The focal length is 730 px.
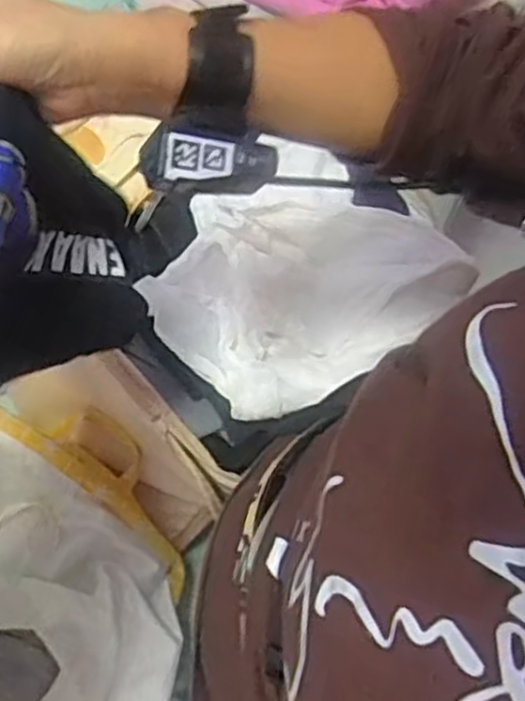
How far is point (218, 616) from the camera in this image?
0.495 meters

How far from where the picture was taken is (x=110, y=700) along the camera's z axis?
739 mm

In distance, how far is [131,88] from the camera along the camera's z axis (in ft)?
1.152

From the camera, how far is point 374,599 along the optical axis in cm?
29.8

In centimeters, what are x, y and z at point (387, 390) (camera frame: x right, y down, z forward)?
(5.8, 1.6, 37.5)

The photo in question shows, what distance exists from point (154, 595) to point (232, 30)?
1.957 ft

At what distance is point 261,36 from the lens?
35.9 cm

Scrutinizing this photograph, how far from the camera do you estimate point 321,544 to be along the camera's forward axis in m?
0.342

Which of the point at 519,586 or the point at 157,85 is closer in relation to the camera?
the point at 519,586

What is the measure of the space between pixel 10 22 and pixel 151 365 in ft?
1.304

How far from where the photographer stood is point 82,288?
444 mm

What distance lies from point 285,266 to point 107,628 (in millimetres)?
386

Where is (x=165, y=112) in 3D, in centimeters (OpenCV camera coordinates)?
(-5.1, -12.6, 36.9)

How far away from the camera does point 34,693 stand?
78.7 cm

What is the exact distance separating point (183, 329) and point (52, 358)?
0.208m

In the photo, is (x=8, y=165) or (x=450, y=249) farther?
(x=450, y=249)

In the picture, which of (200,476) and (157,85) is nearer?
(157,85)

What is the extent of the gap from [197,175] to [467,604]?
21.3 centimetres

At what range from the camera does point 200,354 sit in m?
0.627

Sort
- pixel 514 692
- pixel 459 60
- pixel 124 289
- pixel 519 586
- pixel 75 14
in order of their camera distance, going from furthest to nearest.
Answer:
1. pixel 124 289
2. pixel 459 60
3. pixel 75 14
4. pixel 519 586
5. pixel 514 692

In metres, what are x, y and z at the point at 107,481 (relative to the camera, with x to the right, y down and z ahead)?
(-0.161, 0.128, 0.769)

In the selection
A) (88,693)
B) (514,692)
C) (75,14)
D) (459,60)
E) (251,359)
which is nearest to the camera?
(514,692)

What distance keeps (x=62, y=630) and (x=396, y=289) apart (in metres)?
0.447
